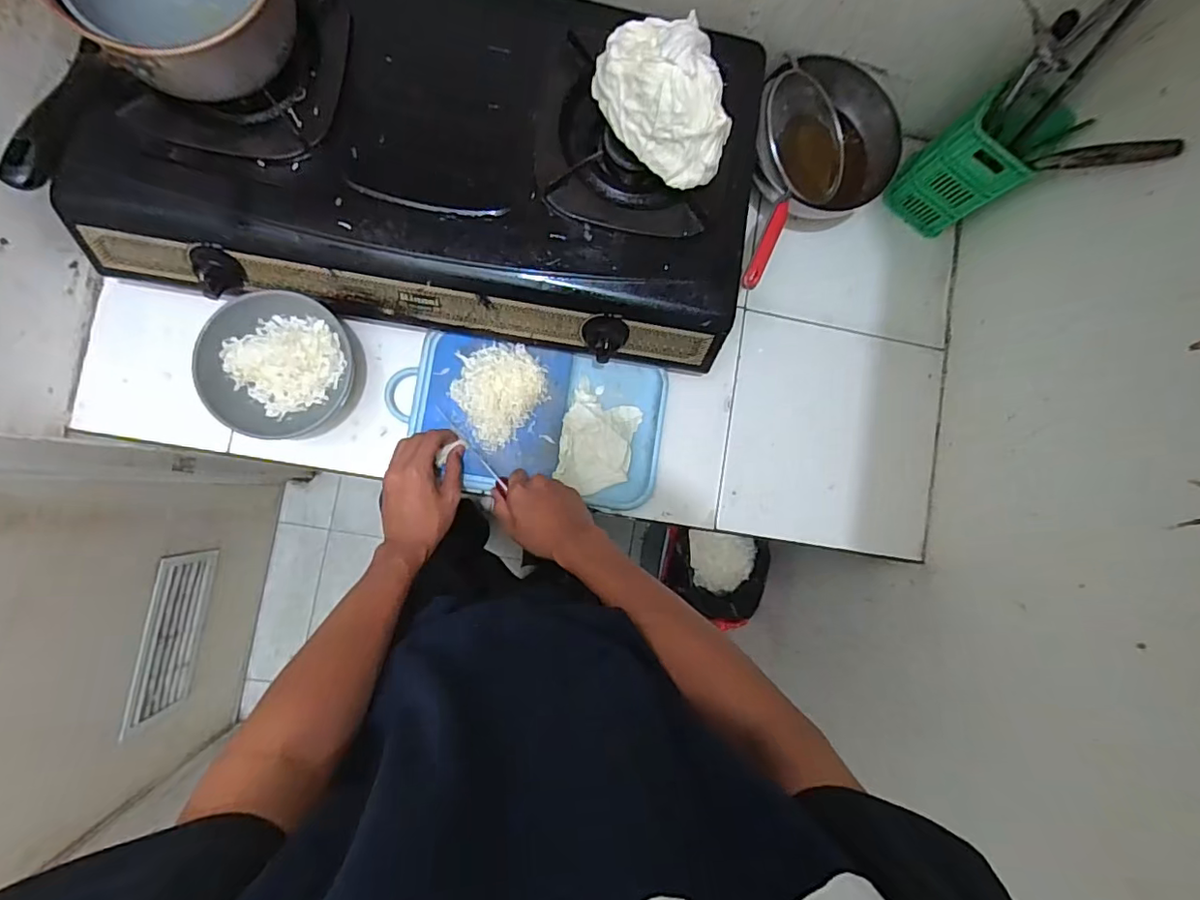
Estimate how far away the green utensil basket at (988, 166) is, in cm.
68.9
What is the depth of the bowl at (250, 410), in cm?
63.0
